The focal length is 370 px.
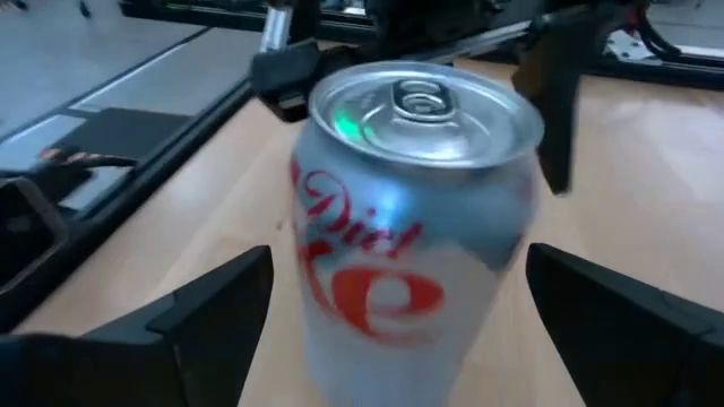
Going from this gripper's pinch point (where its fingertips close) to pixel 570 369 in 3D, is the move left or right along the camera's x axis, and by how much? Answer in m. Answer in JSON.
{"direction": "right", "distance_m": 0.040}

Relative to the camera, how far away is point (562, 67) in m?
0.164

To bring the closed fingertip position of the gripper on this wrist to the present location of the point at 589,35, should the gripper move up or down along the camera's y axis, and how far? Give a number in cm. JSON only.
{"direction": "up", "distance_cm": 9.2}

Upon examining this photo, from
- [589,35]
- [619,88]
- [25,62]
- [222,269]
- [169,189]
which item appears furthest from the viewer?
[25,62]

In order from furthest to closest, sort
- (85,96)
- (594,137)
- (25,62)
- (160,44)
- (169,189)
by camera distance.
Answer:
1. (160,44)
2. (25,62)
3. (85,96)
4. (594,137)
5. (169,189)

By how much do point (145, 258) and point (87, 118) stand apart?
215.8 centimetres

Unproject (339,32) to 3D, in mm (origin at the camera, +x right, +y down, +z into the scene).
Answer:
(-28, -232, 497)

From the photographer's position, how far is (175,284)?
189 millimetres

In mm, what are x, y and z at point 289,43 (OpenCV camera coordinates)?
(-93, -206, 475)

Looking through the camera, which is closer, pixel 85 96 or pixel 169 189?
pixel 169 189

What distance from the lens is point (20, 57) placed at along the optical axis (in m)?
2.397

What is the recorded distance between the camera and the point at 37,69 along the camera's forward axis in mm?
2262

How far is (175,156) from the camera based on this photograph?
10.67 inches

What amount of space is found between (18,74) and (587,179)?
305.5cm

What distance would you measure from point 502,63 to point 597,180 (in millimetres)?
246

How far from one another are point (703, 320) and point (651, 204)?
254mm

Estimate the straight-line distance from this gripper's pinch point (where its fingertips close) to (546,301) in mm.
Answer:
41

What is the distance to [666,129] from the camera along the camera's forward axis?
14.14 inches

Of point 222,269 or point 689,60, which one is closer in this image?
point 222,269

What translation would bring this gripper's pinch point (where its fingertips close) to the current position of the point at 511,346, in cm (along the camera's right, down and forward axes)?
(6.1, 5.0, 6.4)

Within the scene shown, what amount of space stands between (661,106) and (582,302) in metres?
0.441

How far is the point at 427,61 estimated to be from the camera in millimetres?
176

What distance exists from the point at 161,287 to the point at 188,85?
93.48 inches

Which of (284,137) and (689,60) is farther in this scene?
(689,60)

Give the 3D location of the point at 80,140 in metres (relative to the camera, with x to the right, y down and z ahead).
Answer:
(-1.315, -0.290, 1.708)

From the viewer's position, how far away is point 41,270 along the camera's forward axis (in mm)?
177

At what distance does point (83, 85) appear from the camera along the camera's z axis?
2136 millimetres
